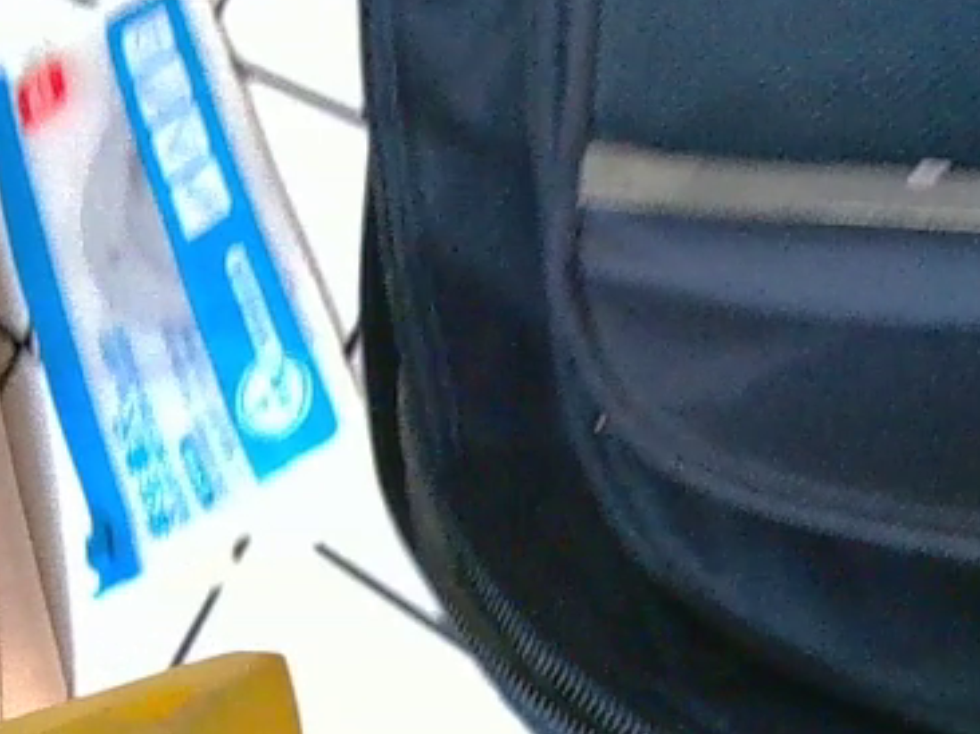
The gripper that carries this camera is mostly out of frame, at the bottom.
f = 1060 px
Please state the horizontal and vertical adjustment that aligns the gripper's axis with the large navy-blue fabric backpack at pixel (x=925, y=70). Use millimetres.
Right 47 millimetres, up 31 millimetres.
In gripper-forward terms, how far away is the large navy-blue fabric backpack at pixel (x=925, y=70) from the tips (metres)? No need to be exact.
0.10 metres.
